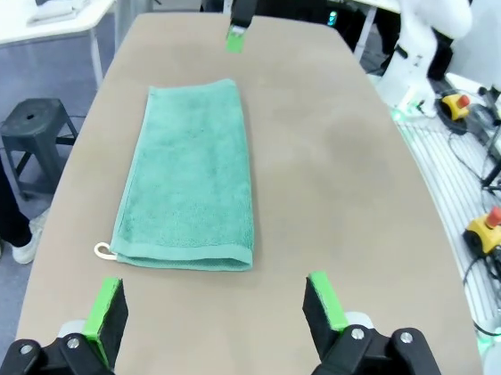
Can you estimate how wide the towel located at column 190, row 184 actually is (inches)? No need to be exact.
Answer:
7
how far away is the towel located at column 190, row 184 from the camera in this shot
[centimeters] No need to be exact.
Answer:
45
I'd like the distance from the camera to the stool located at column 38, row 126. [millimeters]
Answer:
1202
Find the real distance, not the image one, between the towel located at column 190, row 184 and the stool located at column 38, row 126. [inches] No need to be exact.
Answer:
42
